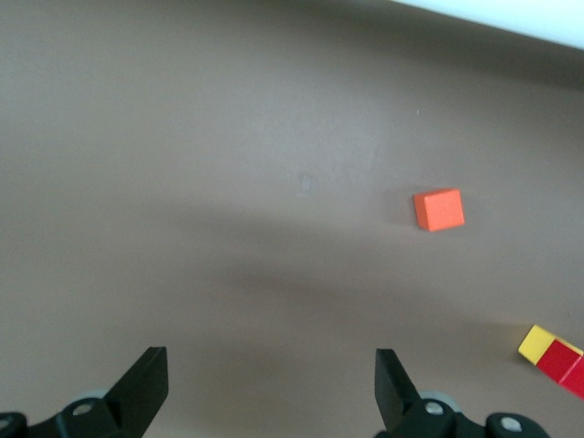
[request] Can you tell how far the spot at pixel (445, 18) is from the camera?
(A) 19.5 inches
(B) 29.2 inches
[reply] A
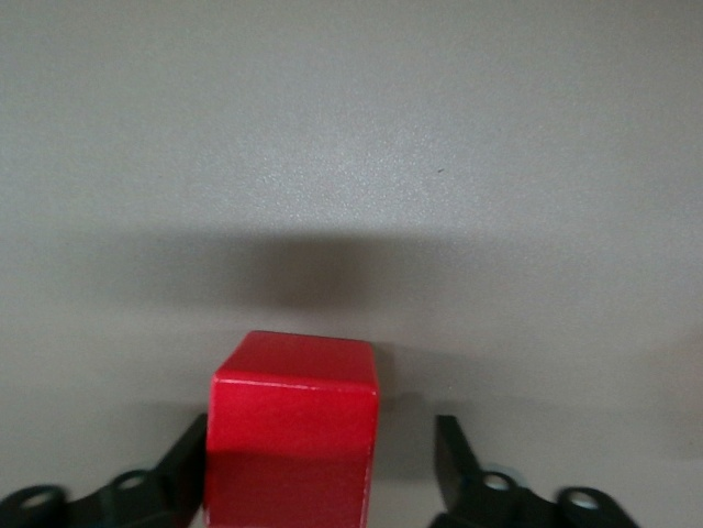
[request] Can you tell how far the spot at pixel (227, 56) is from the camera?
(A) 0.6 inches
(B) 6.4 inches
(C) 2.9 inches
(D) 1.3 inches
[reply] B
